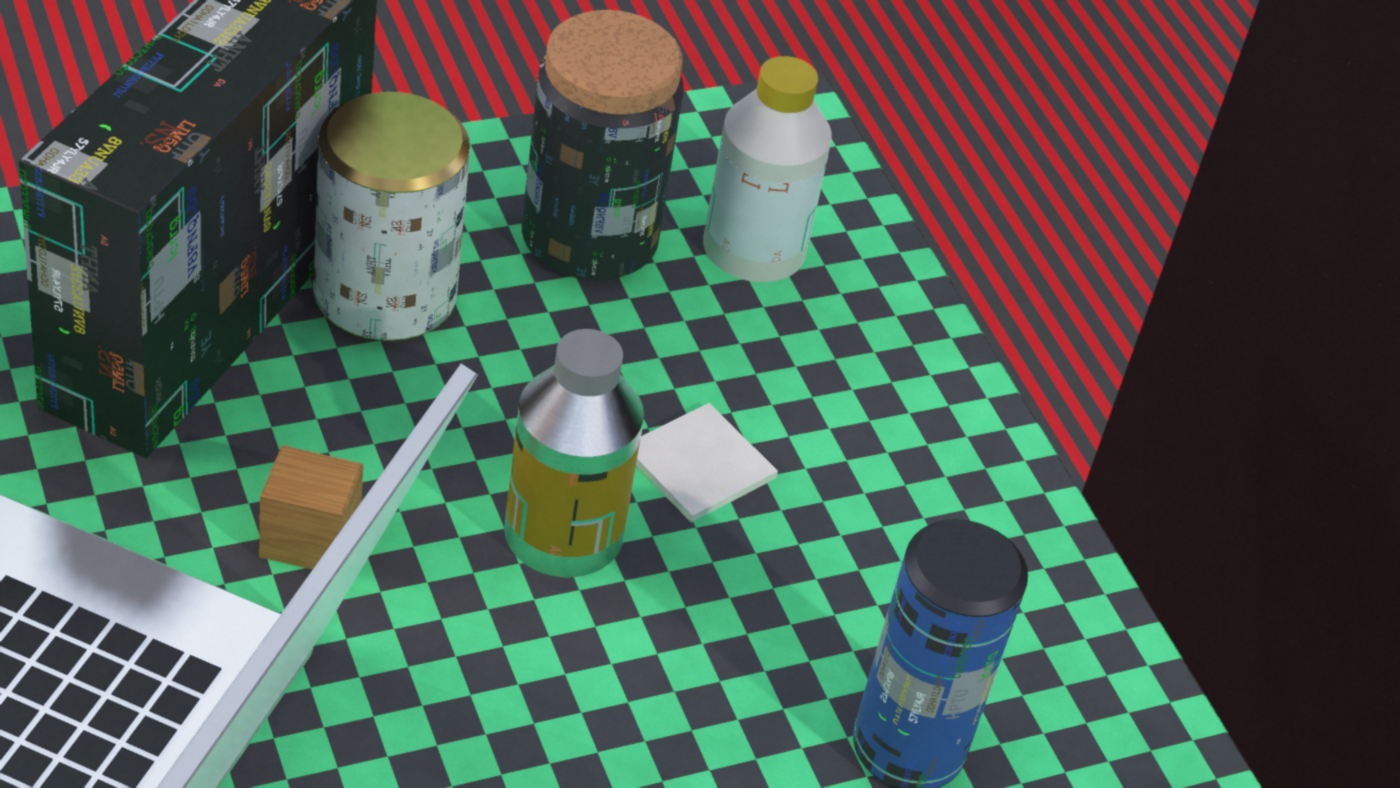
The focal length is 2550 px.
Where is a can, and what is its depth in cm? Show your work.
Position in the image: (389, 215)
Endpoints: (387, 340), (395, 92)
Apparent size = sqrt((395 - 387)^2 + (340 - 92)^2) = 248 px
Actual size ≈ 12.6 cm
Depth = focal length * actual size / apparent size = 2550 * 12.6 / 248 = 129.6 cm
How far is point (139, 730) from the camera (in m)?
1.107
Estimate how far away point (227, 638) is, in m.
1.149
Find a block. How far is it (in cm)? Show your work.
Position in the image: (306, 505)
Endpoints: (295, 565), (321, 454)
Apparent size = sqrt((321 - 295)^2 + (565 - 454)^2) = 114 px
Actual size ≈ 5.4 cm
Depth = focal length * actual size / apparent size = 2550 * 5.4 / 114 = 120.8 cm
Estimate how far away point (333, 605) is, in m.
1.079
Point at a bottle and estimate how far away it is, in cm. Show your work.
Position in the image: (574, 459)
Endpoints: (514, 445), (636, 460)
Apparent size = sqrt((636 - 514)^2 + (460 - 445)^2) = 123 px
Actual size ≈ 5.6 cm
Depth = focal length * actual size / apparent size = 2550 * 5.6 / 123 = 116.1 cm
